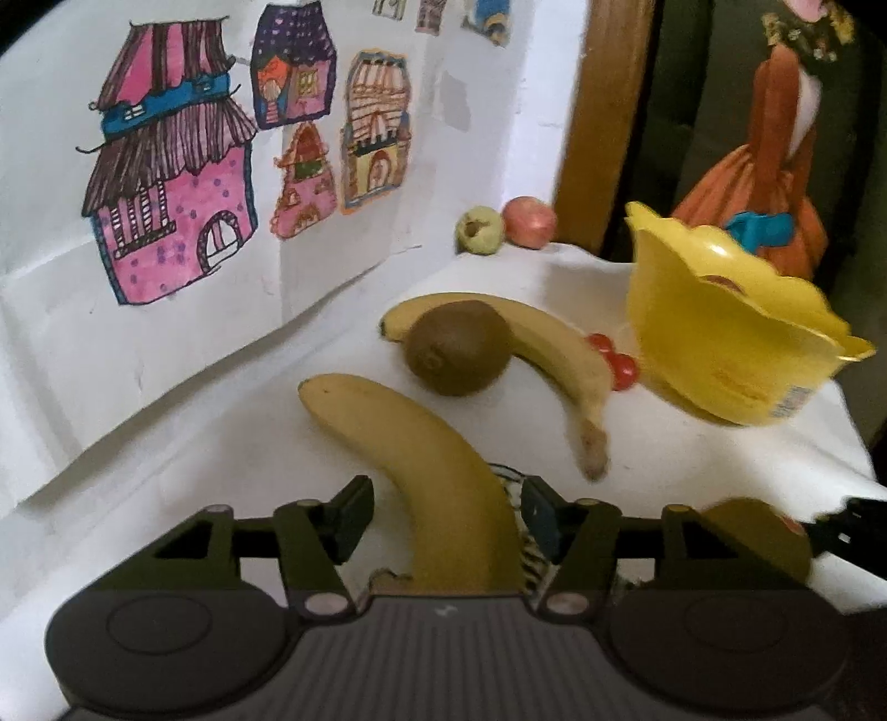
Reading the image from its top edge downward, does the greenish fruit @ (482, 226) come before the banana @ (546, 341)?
yes
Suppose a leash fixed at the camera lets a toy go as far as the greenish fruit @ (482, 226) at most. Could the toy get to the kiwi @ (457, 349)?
yes
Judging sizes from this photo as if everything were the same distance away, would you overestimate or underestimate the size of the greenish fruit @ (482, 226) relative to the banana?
underestimate
